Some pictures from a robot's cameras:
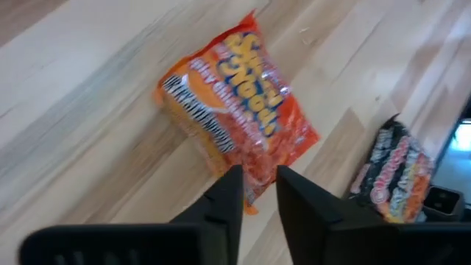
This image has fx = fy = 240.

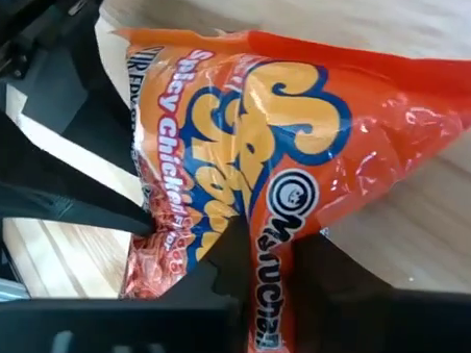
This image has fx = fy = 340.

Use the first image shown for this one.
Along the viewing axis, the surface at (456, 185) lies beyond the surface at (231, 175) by 0.35 meters.
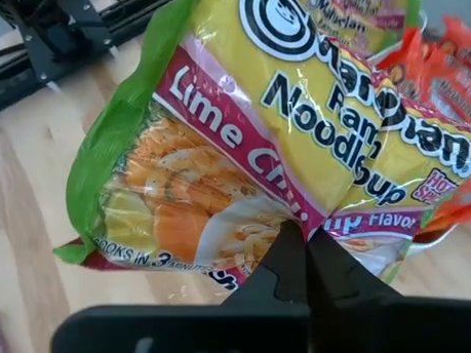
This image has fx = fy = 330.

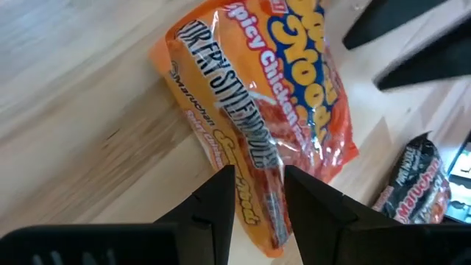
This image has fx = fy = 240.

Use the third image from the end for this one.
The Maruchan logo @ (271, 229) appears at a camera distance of 0.09 meters.
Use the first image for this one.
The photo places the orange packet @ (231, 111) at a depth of 0.19 meters.
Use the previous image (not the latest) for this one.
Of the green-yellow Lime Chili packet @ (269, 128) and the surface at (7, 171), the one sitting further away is the surface at (7, 171).
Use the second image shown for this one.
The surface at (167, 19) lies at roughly 0.16 meters from the camera.
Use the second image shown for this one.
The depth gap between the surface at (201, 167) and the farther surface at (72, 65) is 0.02 meters.
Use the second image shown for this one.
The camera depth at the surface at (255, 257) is 0.09 meters.
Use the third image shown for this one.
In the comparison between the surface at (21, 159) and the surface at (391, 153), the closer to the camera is the surface at (391, 153).
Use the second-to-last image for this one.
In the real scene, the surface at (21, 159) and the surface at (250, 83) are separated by 0.50 meters, point to point.
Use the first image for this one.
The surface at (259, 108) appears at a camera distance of 0.20 meters.
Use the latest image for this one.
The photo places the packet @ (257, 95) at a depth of 0.10 meters.
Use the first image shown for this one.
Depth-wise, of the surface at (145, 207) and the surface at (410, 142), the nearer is the surface at (145, 207).
